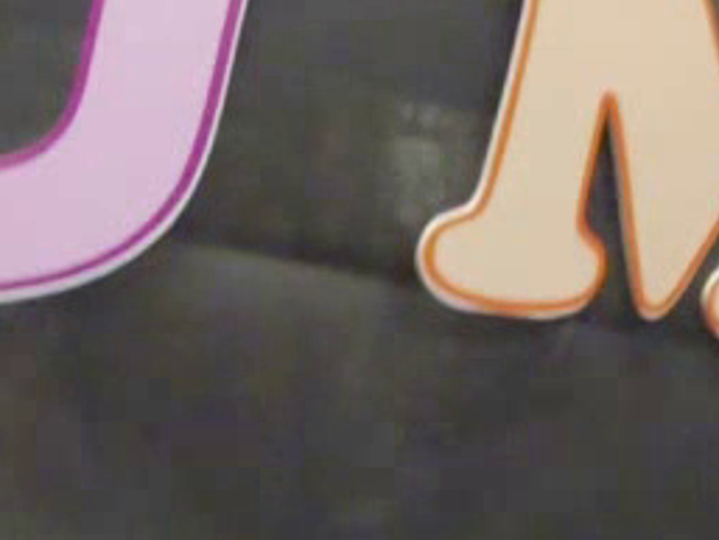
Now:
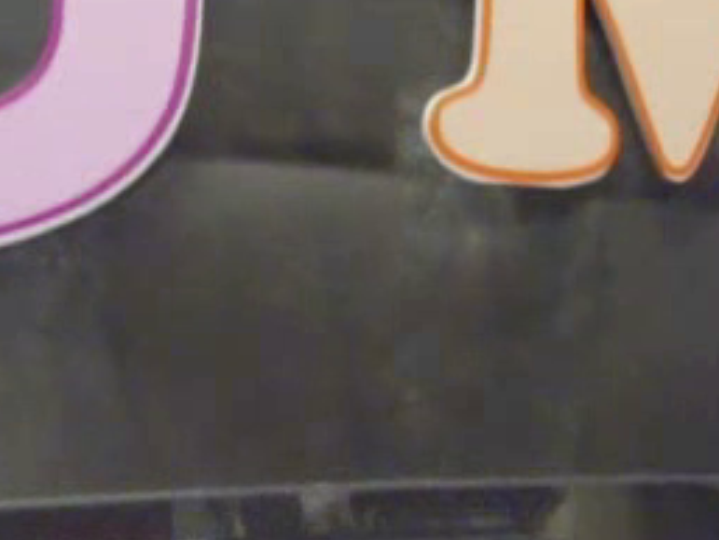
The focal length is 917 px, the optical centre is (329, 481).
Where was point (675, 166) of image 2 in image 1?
[652, 303]
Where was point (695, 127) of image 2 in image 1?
[680, 265]
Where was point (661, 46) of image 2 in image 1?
[666, 181]
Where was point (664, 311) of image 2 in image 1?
[611, 433]
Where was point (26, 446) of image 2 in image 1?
out of view
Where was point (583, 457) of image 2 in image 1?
out of view
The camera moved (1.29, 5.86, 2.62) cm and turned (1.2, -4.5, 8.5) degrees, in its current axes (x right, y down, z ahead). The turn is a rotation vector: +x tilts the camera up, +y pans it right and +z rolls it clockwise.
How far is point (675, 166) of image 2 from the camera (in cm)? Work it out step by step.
In image 1: (652, 303)
Lens distortion: too large to triangulate
Estimated depth ≈ 44.3 cm
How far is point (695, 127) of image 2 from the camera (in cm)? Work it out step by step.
In image 1: (680, 265)
Lens distortion: too large to triangulate
Estimated depth ≈ 43.7 cm
